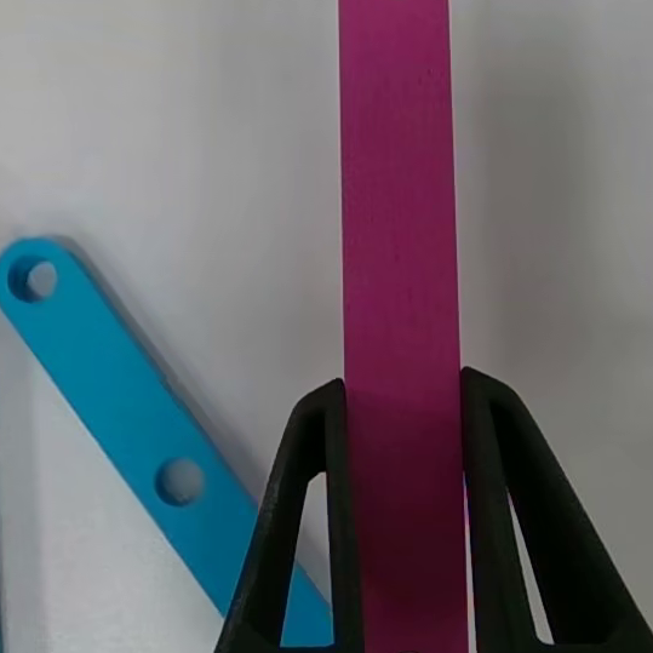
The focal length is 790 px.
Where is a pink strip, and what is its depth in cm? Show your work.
Position in the image: (397, 104)
Opposite edges: (346, 367), (460, 364)
Apparent size = √((460 − 346)² + (367 − 364)²) = 114 px
Physical size ≈ 1.8 cm
Distance from the camera = focal length × physical size ÷ apparent size = 790 × 1.8 ÷ 114 = 12.5 cm
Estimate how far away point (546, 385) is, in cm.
15.6
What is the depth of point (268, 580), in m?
0.098
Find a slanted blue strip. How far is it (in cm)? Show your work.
Position in the image: (112, 383)
Opposite edges: (98, 442), (170, 391)
Apparent size = √((170 − 98)² + (442 − 391)²) = 88 px
Physical size ≈ 1.8 cm
Distance from the camera = focal length × physical size ÷ apparent size = 790 × 1.8 ÷ 88 = 16.2 cm
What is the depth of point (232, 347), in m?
0.161
